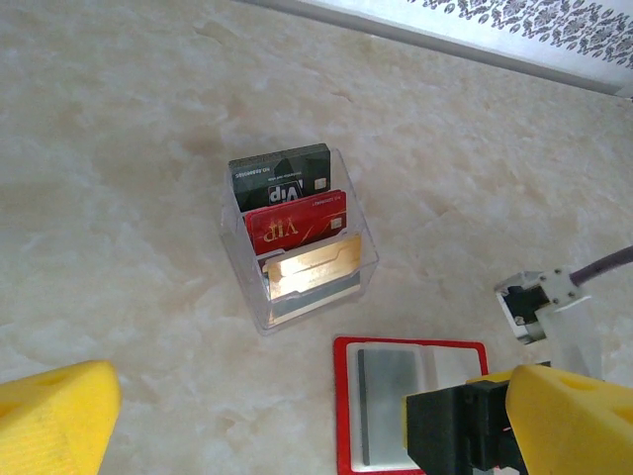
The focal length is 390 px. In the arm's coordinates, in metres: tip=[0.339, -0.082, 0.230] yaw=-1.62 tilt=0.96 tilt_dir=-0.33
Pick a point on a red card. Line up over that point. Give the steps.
Red card: at (295, 223)
Where the gripper would land: (199, 413)
Offset right in the picture: about 0.050 m
Offset up in the picture: about 0.136 m
Picture right, in the arm's axes = (cos(yaw), sin(yaw)) = (cos(-1.62), sin(-1.62)) = (-0.049, -0.999)
Picture up, in the arm's axes = (-sin(yaw), cos(yaw)) = (0.999, -0.049)
Move = offset right * picture right + offset up * picture up = 0.050 * (-0.049, -0.999) + 0.136 * (0.999, -0.049) = (0.133, -0.057) m
Goal = tip + move = (0.339, -0.082) + (0.133, -0.057) = (0.472, -0.139) m
Length of the move = sqrt(0.133^2 + (-0.057)^2) = 0.145 m
Lined up already (within 0.02 m)? 0.145 >= 0.02, so no
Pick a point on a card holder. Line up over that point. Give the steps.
Card holder: at (291, 284)
Where the gripper would land: (199, 413)
Offset right in the picture: about 0.054 m
Offset up in the picture: about 0.091 m
Picture right, in the arm's axes = (cos(yaw), sin(yaw)) = (cos(-1.62), sin(-1.62)) = (-0.049, -0.999)
Picture up, in the arm's axes = (-sin(yaw), cos(yaw)) = (0.999, -0.049)
Move = offset right * picture right + offset up * picture up = 0.054 * (-0.049, -0.999) + 0.091 * (0.999, -0.049) = (0.088, -0.058) m
Goal = tip + move = (0.339, -0.082) + (0.088, -0.058) = (0.427, -0.140) m
Length of the move = sqrt(0.088^2 + (-0.058)^2) = 0.105 m
Lined up already (within 0.02 m)? 0.105 >= 0.02, so no
